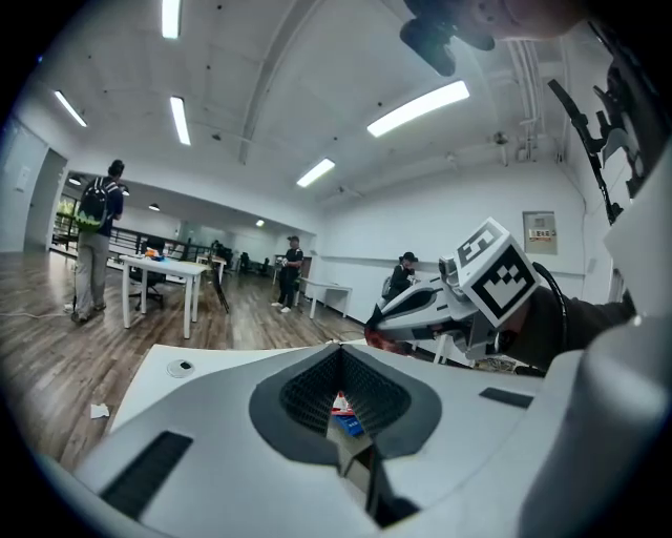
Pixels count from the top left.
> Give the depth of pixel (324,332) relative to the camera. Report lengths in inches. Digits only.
100.5
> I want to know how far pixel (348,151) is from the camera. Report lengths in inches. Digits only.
104.3
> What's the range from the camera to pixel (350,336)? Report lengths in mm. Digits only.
2569
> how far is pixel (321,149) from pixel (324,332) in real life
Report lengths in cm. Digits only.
344.2
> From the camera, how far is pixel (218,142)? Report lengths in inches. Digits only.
101.9
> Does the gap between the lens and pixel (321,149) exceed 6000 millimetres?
No.
